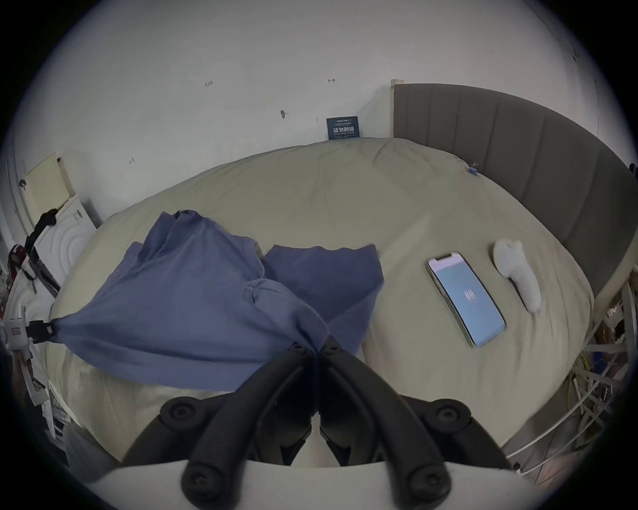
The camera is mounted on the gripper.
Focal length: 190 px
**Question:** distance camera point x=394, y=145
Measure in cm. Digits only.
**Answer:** 65.9

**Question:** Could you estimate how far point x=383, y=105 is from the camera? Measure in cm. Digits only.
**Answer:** 80.3

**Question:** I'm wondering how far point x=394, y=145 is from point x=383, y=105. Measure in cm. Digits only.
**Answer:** 41.9

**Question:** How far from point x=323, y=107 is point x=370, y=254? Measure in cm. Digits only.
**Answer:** 93.3

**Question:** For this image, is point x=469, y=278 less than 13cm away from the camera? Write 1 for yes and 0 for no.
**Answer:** 0

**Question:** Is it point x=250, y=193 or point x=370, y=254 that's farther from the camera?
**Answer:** point x=250, y=193

